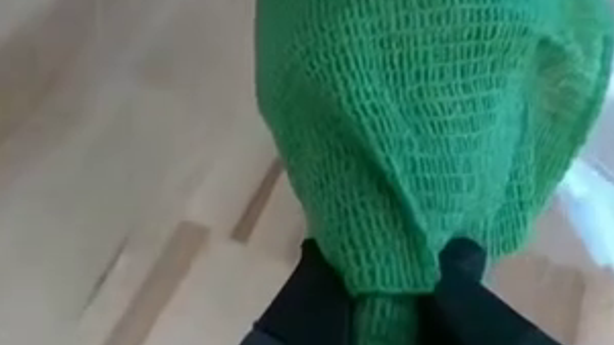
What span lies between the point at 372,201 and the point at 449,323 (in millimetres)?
21

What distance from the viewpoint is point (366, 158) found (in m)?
0.090

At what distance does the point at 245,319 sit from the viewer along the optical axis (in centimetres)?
17.6

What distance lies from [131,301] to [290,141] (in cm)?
9.8

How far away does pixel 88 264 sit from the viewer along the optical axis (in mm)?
179

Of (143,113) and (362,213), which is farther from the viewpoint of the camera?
(143,113)

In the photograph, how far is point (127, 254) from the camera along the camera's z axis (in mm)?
182

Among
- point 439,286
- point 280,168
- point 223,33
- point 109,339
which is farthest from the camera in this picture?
point 223,33

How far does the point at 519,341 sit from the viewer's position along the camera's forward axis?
0.236ft

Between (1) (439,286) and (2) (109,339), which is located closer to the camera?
(1) (439,286)

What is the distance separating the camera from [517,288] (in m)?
0.191

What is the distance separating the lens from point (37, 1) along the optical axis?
23.7 cm

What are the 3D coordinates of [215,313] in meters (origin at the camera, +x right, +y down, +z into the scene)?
(-0.024, 0.037, 0.175)

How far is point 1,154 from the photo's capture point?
0.645 ft

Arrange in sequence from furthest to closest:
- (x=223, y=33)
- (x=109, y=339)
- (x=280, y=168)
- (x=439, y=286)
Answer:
(x=223, y=33) > (x=280, y=168) > (x=109, y=339) > (x=439, y=286)

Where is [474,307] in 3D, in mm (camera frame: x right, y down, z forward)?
(21, 17, 81)

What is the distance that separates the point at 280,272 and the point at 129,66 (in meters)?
0.091

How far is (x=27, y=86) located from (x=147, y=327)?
0.094 metres

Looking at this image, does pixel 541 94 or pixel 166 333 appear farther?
pixel 166 333

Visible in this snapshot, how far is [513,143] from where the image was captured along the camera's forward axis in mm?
104

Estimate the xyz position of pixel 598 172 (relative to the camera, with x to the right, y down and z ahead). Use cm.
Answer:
(9.8, 0.0, 22.2)

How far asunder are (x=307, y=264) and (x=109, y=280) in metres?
0.097
